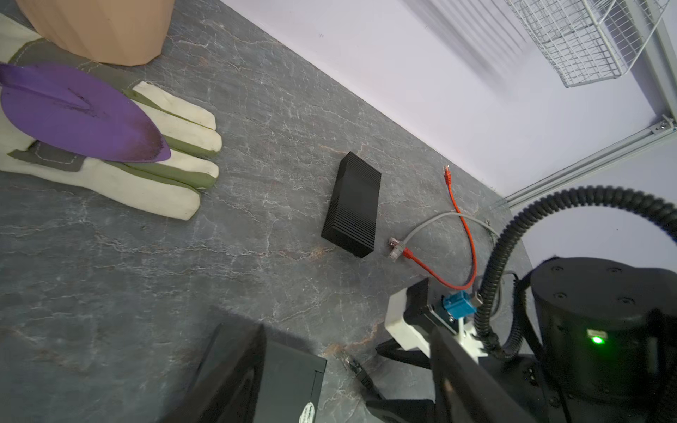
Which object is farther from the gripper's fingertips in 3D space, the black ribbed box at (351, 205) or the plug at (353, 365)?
The black ribbed box.
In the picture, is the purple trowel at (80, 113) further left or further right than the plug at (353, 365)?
Left.
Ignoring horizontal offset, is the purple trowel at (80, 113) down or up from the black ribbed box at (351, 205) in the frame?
Up.
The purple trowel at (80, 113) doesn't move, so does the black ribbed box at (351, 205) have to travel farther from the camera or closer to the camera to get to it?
Closer.
